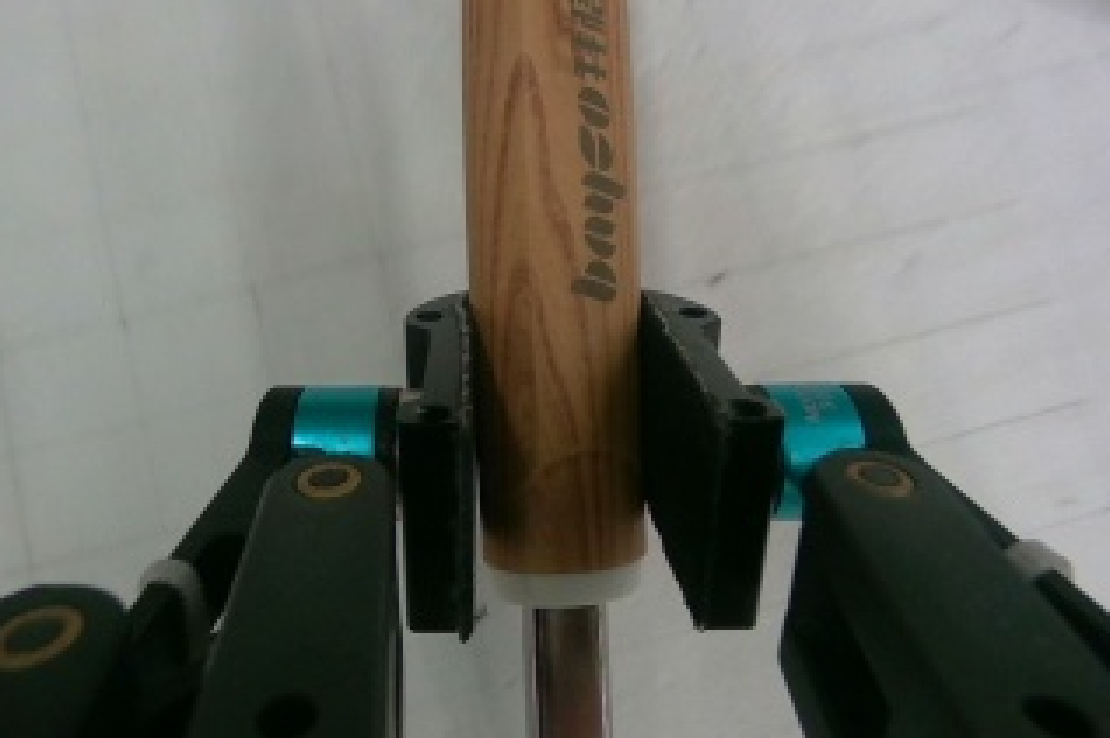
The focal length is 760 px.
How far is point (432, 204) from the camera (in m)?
0.146
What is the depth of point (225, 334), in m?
0.141
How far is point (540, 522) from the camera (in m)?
0.090
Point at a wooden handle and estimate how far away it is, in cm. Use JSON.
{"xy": [551, 162], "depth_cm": 9.2}
